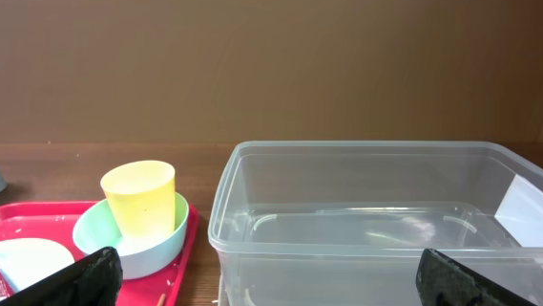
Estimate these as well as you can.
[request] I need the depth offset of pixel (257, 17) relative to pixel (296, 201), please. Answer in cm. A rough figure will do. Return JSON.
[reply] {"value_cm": 11}
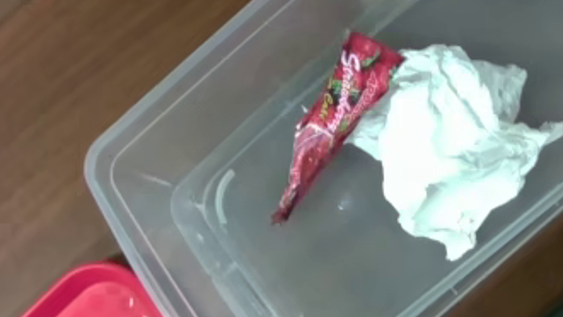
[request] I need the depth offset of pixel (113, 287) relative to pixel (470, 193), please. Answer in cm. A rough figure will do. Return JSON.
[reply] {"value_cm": 9}
